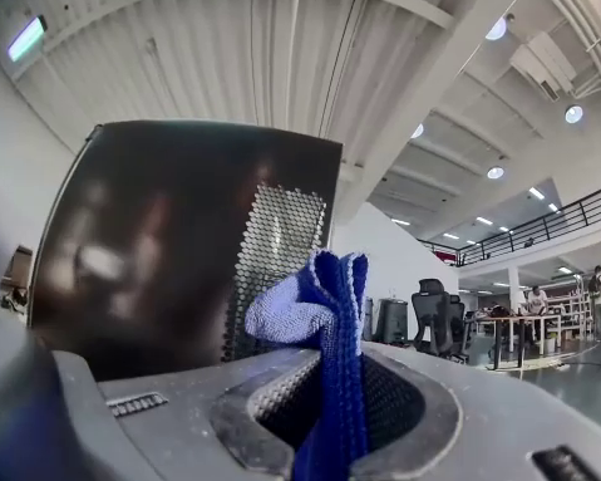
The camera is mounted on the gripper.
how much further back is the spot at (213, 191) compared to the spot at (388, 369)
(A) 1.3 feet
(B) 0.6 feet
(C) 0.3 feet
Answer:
C
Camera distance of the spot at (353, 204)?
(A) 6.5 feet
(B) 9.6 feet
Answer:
B
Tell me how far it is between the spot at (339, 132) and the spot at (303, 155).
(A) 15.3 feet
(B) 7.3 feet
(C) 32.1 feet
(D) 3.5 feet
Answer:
B
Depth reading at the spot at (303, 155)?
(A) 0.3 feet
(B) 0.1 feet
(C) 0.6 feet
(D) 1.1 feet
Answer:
C
